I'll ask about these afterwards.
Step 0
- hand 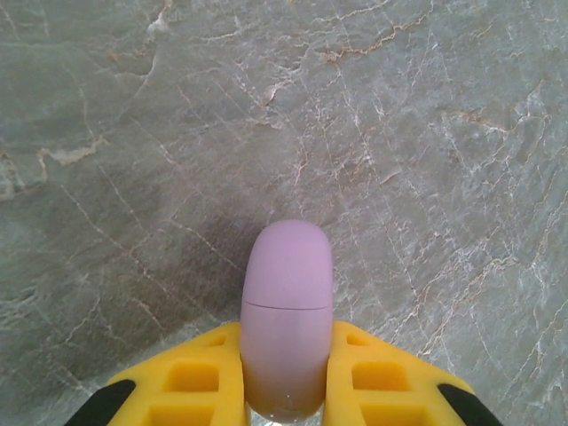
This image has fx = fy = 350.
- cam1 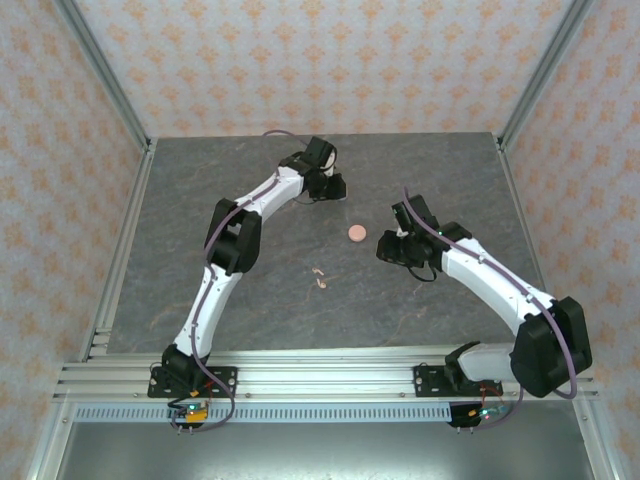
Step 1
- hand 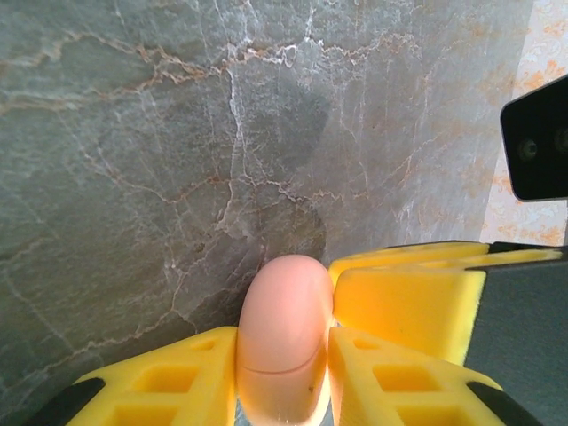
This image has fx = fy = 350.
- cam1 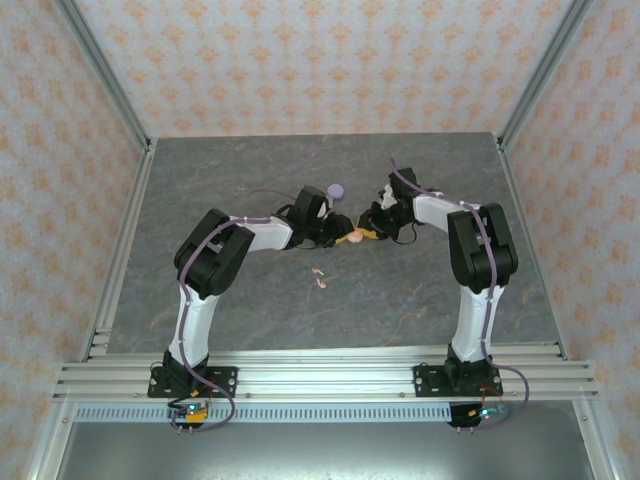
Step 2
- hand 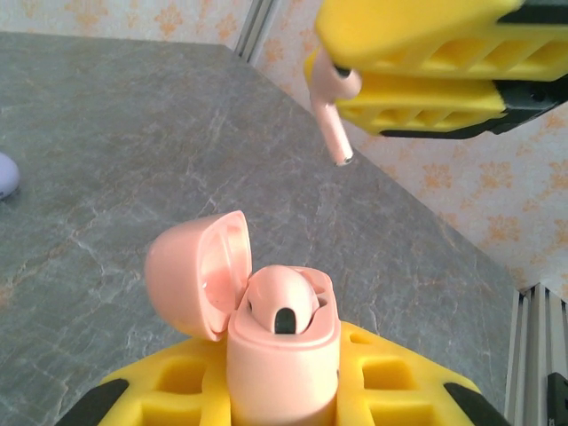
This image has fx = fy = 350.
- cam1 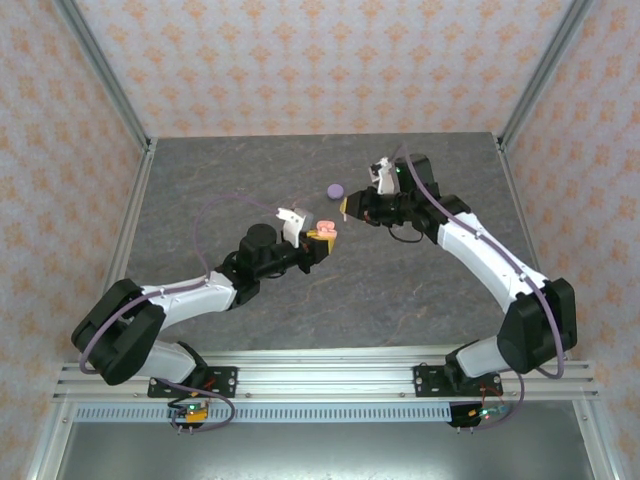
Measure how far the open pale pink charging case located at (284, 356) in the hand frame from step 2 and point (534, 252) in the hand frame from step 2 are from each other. Looks like 27.0 inches.
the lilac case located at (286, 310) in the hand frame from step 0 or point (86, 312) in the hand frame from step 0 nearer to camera The lilac case located at (286, 310) in the hand frame from step 0 is nearer the lens.
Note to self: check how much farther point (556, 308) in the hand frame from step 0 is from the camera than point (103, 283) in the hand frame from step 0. It's 4.0 inches deeper.
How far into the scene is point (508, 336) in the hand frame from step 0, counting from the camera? Point (508, 336) in the hand frame from step 0 sits about 6.9 inches away.
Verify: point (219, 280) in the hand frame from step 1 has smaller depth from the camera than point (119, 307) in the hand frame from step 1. No.
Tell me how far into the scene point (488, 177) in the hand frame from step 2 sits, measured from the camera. The camera is 23.1 inches from point (488, 177) in the hand frame from step 2.
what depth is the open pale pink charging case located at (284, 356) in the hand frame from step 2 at Close to 2.1 inches.
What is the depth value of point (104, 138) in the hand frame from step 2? Approximately 14.6 inches.
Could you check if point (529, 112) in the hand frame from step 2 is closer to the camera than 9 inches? Yes.
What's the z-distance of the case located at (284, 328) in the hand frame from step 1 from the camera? It's about 3.3 inches away.
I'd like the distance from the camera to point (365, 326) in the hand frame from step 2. Estimated at 13.7 inches.
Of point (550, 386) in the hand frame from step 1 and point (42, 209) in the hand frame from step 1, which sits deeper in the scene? point (550, 386) in the hand frame from step 1
